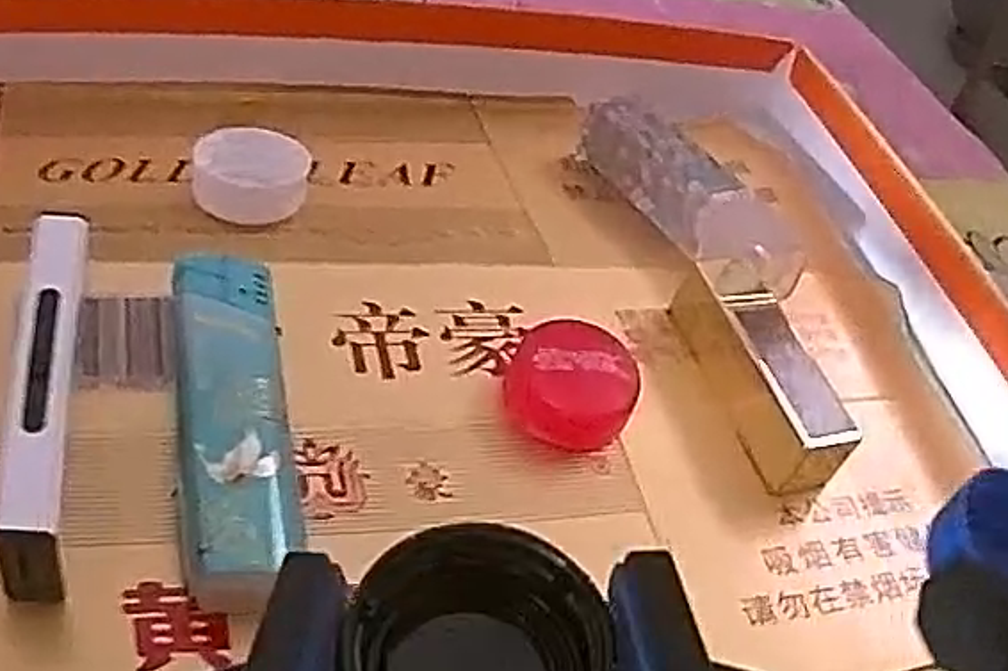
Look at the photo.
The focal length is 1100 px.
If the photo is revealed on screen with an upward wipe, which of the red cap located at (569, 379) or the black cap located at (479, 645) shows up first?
the black cap
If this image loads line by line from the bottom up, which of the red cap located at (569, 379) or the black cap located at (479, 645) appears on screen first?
the black cap
